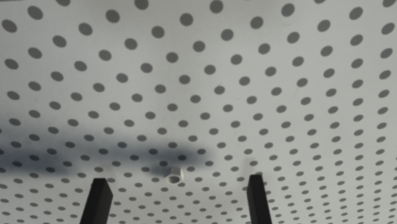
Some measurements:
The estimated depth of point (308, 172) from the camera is 15.9 cm.
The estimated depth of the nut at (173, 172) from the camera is 14.6 cm.
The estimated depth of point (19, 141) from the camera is 13.1 cm.
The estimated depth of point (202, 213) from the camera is 18.5 cm.
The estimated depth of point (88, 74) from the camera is 10.7 cm.
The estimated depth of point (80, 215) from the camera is 17.8 cm.
